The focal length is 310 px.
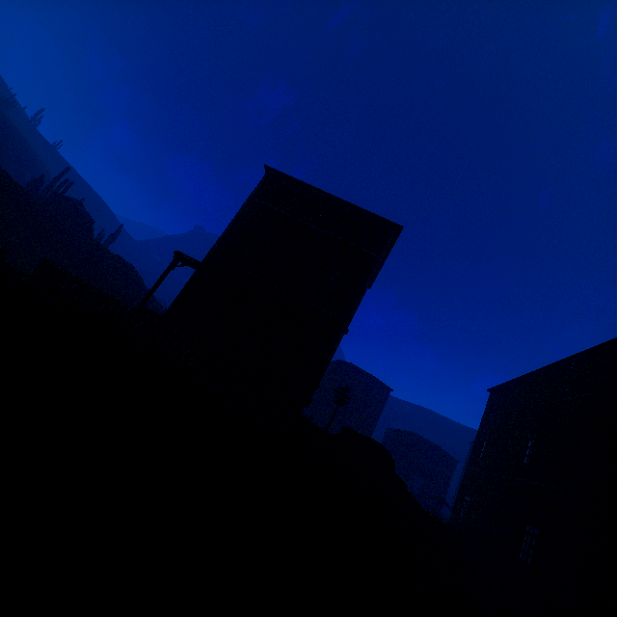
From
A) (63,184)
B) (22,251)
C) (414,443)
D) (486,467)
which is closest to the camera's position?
(486,467)

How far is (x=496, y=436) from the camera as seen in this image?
64.6ft

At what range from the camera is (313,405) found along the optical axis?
138ft

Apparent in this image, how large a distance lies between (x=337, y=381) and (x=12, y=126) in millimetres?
62228

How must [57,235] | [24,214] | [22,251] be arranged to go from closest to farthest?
1. [22,251]
2. [24,214]
3. [57,235]

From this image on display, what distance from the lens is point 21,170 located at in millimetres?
46344

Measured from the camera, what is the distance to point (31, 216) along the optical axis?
941 inches

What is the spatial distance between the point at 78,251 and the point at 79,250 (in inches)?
9.0

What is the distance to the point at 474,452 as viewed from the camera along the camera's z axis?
72.3 ft

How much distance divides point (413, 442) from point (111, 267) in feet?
136

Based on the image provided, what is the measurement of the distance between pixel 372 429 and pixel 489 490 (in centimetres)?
2328

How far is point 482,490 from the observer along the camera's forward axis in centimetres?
1841

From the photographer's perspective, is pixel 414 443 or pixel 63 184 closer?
pixel 63 184

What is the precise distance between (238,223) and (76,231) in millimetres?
21456

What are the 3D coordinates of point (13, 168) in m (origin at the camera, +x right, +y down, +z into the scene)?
(-42.92, -20.38, 44.81)

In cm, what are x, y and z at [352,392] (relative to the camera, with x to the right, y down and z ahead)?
(582, 1119, 4094)

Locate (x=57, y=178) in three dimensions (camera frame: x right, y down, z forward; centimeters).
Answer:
(-2910, -1503, 3575)

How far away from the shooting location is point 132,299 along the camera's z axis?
28.5 m

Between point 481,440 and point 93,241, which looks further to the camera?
point 93,241

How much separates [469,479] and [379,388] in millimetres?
20917

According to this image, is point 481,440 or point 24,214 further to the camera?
point 24,214

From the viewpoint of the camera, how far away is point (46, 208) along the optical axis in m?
26.5

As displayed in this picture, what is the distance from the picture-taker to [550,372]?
53.7 ft
